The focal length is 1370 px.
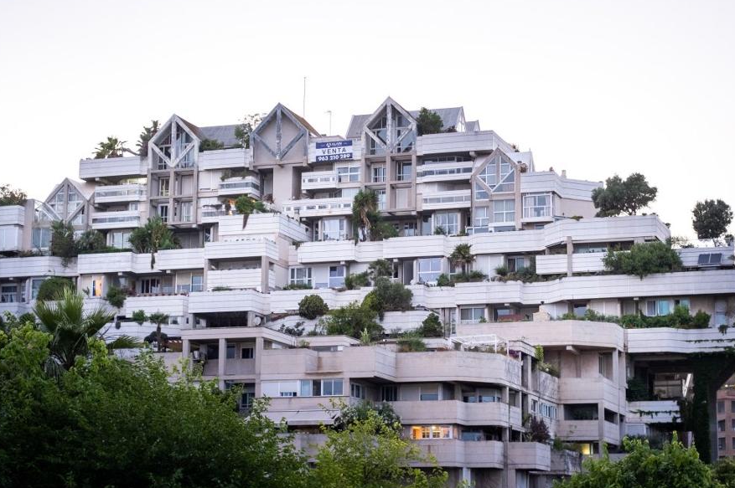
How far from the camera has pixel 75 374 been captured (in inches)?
1548

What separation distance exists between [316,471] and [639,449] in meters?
10.2

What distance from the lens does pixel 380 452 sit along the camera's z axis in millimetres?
48444

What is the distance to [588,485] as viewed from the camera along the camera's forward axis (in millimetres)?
35933

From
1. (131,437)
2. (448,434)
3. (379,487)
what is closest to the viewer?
(131,437)

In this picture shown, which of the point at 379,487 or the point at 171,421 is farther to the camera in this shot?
the point at 379,487

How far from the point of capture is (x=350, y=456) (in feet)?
158

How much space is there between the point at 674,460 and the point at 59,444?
15.9 m

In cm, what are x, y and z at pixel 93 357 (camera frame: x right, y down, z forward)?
(-850, 354, 4261)

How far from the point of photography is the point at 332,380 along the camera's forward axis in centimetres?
7889

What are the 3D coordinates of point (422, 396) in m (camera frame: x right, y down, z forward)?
(3.19, 8.81, 78.75)

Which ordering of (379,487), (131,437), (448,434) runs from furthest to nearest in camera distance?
(448,434), (379,487), (131,437)

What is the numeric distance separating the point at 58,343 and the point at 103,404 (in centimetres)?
925

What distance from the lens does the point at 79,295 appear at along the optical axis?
157ft

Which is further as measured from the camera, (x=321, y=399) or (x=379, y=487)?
(x=321, y=399)

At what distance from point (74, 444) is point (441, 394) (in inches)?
1745

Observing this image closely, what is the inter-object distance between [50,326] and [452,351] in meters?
37.2

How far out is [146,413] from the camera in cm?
3572

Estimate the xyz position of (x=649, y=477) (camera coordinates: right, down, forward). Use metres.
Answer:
(7.33, 6.09, 35.36)

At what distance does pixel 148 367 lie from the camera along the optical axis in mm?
43006

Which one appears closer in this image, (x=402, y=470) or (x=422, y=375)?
(x=402, y=470)

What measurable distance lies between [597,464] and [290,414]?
144ft

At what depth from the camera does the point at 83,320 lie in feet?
147
